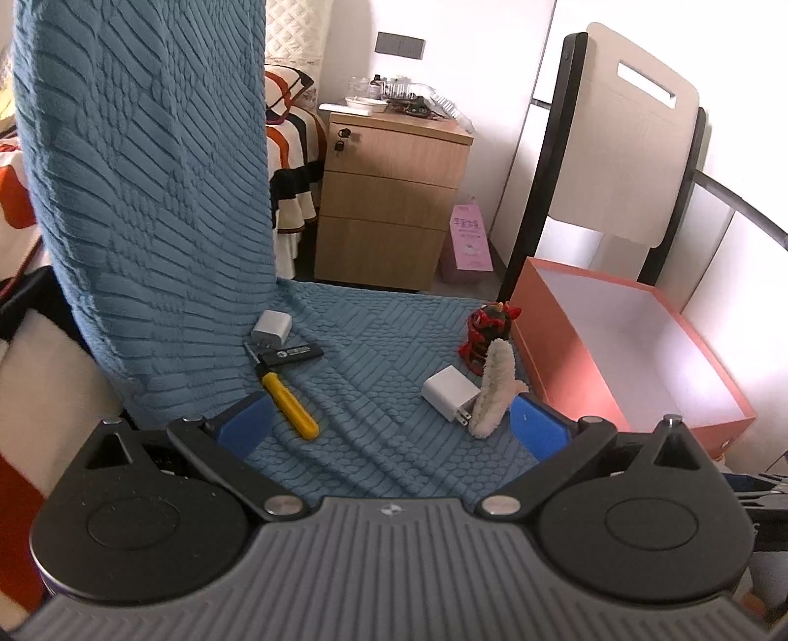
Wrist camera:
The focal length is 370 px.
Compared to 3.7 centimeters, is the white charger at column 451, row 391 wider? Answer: Yes.
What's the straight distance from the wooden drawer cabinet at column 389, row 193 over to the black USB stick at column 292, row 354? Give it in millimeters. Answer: 754
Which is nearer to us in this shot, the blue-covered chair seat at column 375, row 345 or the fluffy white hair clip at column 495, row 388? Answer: fluffy white hair clip
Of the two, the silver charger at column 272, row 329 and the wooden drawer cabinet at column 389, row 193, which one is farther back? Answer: wooden drawer cabinet
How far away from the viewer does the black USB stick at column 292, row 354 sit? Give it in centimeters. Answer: 44.2
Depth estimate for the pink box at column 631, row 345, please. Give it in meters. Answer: 0.610
